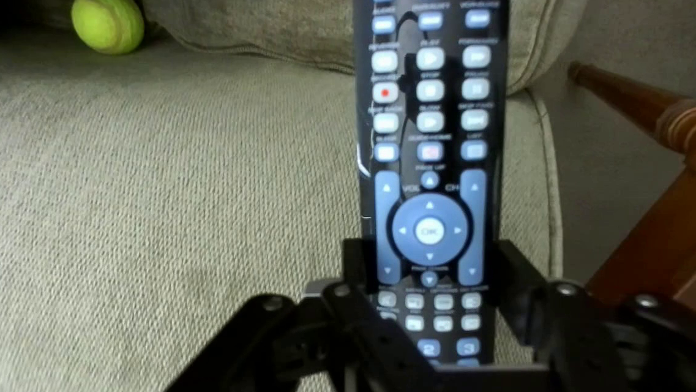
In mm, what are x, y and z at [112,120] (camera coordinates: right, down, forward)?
(-171, -54, 328)

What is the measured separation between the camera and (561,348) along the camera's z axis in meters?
0.09

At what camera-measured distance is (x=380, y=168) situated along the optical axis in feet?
0.47

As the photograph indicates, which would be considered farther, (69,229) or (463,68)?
(69,229)

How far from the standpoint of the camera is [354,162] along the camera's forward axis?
314 millimetres

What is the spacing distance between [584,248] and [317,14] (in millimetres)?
799

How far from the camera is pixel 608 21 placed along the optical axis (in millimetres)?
764

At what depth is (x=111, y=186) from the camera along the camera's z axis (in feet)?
0.96

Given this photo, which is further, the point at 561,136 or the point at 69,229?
the point at 561,136

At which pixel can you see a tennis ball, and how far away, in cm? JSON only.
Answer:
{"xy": [107, 20], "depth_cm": 43.7}

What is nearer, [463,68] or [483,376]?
[483,376]

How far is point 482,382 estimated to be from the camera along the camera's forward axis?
0.09 metres

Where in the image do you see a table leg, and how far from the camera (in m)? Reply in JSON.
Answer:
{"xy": [632, 98], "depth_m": 0.520}

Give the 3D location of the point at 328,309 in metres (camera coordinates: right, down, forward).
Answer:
(-0.005, 0.030, 0.118)

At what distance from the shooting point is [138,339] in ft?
0.86

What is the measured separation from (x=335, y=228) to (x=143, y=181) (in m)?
0.13

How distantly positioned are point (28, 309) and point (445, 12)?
0.29 m

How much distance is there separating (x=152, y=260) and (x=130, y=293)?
0.074 feet

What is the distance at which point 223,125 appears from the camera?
13.13 inches
